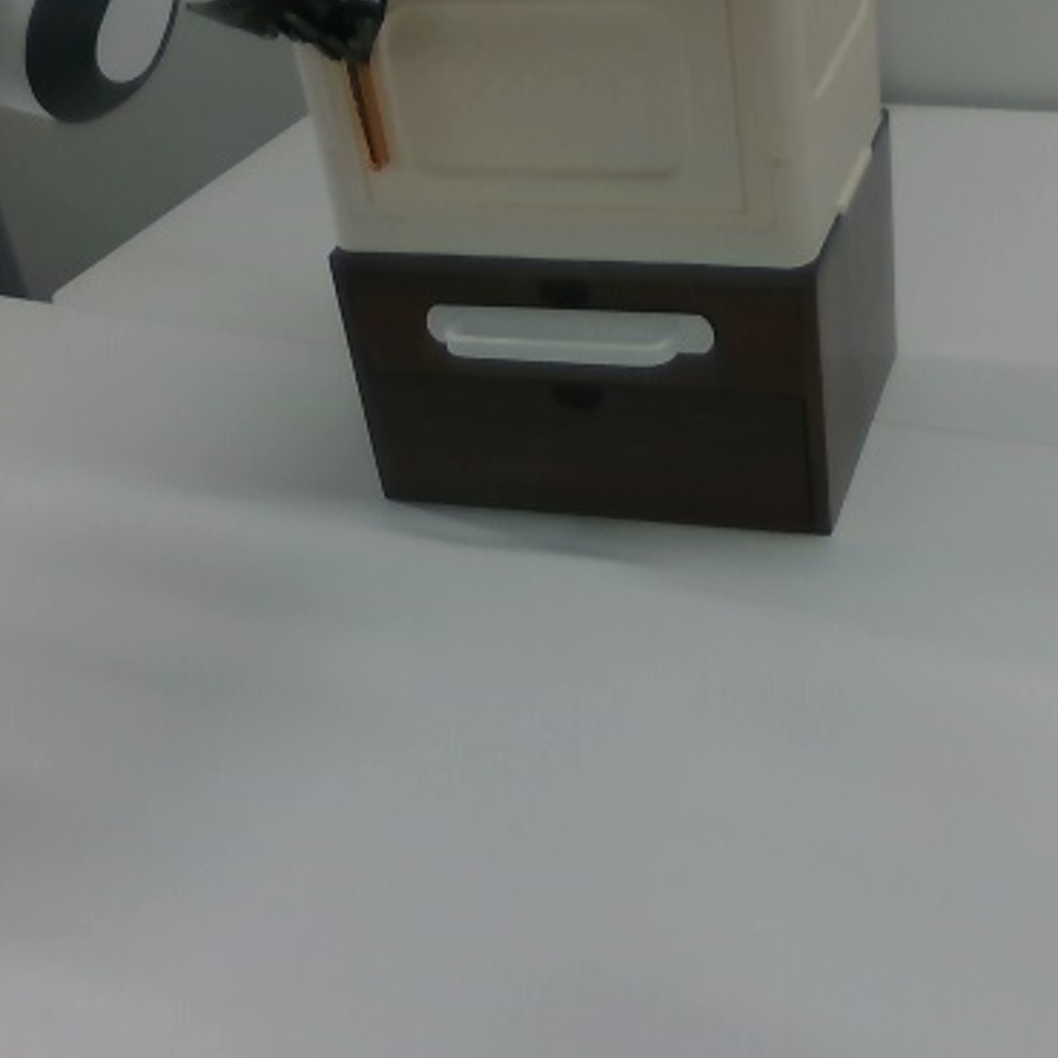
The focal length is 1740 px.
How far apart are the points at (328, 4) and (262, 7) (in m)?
0.05
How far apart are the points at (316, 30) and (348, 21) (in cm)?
2.9
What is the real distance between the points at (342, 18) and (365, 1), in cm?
5.8
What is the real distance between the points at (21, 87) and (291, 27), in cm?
27.0
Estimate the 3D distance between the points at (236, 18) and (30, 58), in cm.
19.3
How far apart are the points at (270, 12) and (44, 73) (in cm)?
19.7
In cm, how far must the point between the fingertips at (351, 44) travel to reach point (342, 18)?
5.3
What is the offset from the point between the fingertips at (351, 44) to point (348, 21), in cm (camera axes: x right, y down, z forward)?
0.6, 0.0, -5.7
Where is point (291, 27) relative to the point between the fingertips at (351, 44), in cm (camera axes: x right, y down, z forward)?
-2.9, 0.4, -5.9
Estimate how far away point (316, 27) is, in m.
1.03
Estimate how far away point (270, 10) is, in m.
0.97
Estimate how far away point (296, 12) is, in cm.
101.0
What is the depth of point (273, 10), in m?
0.97
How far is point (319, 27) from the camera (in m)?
1.03
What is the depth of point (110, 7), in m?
0.81
